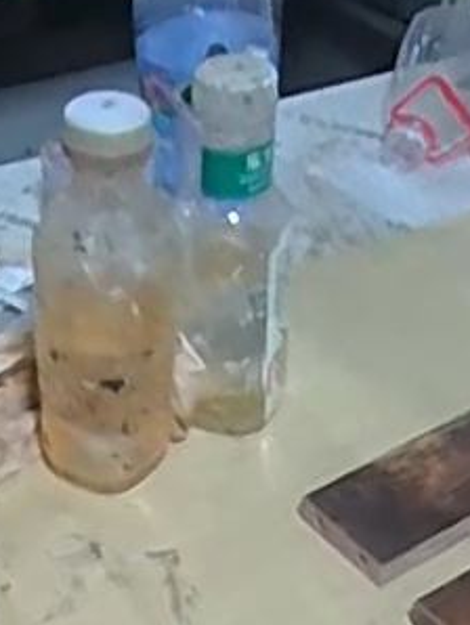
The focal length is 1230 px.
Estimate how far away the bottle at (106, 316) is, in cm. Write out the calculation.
Endpoints: (109, 91), (106, 494)
True size ≈ 20.5 cm
Apparent size = √((109 − 106)² + (494 − 91)²) = 403 px
Depth = focal length × true size / apparent size = 1230 × 20.5 / 403 = 62.6 cm
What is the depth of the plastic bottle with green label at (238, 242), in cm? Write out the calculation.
Endpoints: (231, 54), (231, 436)
True size ≈ 19.9 cm
Apparent size = 436 − 54 = 382 px
Depth = focal length × true size / apparent size = 1230 × 19.9 / 382 = 64.1 cm
